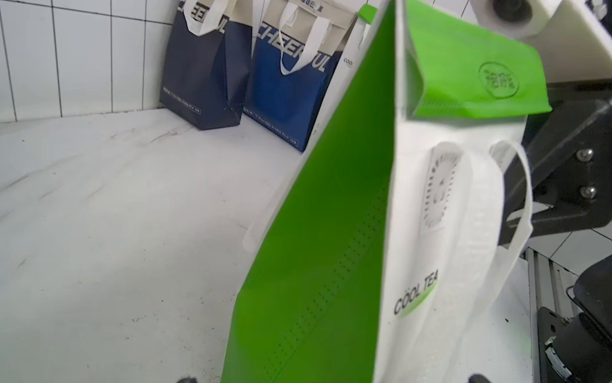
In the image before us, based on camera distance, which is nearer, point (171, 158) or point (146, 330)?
point (146, 330)

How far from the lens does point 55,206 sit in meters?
0.35

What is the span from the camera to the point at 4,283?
0.873ft

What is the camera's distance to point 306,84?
63.5cm

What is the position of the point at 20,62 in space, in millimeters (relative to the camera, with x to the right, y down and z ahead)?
(-391, -165, 473)

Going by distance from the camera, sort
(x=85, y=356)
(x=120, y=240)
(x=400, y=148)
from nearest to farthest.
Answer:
(x=400, y=148) → (x=85, y=356) → (x=120, y=240)

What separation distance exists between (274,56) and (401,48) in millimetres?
627

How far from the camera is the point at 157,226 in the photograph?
1.217 ft

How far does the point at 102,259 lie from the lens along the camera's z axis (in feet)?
1.02

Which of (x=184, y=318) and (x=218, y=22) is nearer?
(x=184, y=318)

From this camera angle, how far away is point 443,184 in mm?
95

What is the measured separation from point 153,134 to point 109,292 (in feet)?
1.01

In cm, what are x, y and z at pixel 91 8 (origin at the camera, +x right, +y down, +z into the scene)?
(-32.0, -25.5, 51.4)

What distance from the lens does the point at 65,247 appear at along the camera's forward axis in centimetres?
31.1

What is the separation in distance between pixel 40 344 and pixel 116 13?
1.604 ft

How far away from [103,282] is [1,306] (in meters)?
0.07

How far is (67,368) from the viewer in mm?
230

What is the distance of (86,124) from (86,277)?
0.30 m

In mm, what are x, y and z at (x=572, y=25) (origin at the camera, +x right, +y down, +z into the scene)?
(129, -75, 156)

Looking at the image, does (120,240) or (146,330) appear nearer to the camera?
(146,330)

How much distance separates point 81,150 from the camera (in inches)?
17.44

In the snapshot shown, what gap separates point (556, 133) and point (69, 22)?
2.004 feet

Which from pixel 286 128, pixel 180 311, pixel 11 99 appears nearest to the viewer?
pixel 180 311
